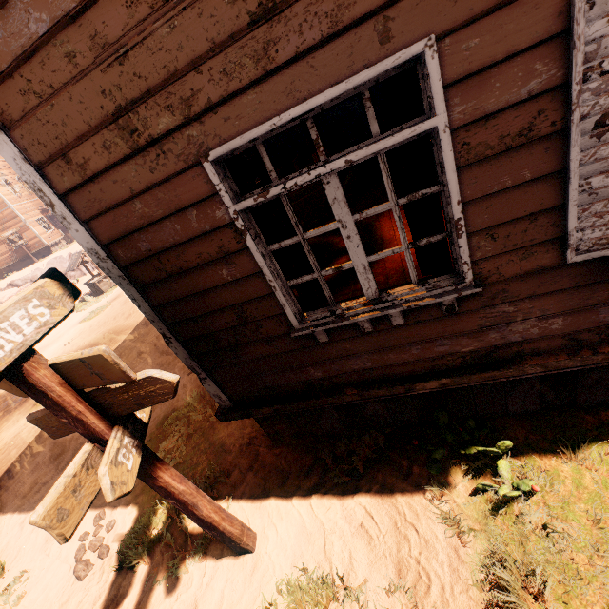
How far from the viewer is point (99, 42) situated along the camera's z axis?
1683mm

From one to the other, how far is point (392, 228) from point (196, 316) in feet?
13.6

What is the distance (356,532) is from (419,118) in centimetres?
340

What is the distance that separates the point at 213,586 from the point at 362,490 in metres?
1.72

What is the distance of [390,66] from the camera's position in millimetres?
1534

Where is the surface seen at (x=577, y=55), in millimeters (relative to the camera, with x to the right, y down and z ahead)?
(1259, -1149, 1406)

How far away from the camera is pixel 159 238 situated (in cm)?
235

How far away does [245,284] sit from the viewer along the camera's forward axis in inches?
98.0

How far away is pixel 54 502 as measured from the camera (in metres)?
1.79

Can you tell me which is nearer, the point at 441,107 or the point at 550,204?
the point at 441,107

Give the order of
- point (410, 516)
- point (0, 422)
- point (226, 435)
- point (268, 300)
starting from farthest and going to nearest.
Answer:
point (0, 422) > point (226, 435) > point (410, 516) > point (268, 300)

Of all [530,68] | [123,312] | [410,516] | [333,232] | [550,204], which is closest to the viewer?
[530,68]

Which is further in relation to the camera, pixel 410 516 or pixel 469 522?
pixel 410 516

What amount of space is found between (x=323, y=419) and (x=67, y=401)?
253 centimetres

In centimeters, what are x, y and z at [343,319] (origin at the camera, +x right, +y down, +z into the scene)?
(31, 12, 247)

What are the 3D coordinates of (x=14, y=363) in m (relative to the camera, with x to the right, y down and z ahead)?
(-1.61, 0.33, 1.69)

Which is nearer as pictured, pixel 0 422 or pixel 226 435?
pixel 226 435

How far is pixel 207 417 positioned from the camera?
507 cm

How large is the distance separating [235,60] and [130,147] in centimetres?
87

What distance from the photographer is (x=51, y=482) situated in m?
5.43

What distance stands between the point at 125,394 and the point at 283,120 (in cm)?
200

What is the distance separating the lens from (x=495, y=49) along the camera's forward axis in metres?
1.47

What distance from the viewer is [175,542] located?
11.5ft
